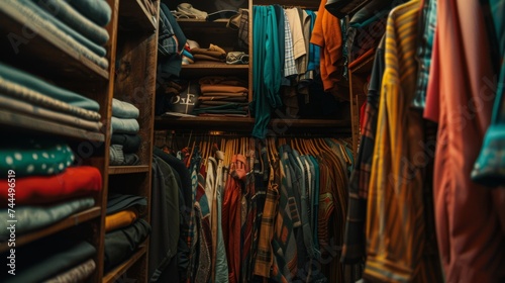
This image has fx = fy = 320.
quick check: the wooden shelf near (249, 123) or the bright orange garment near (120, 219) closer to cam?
The bright orange garment.
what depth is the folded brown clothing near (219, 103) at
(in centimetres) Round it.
Around 236 centimetres.
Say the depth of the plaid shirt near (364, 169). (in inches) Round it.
Around 37 inches.
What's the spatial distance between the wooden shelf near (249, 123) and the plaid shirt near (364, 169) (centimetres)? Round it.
Around 152 centimetres.
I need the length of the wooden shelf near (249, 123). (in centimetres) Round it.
Around 146 centimetres.
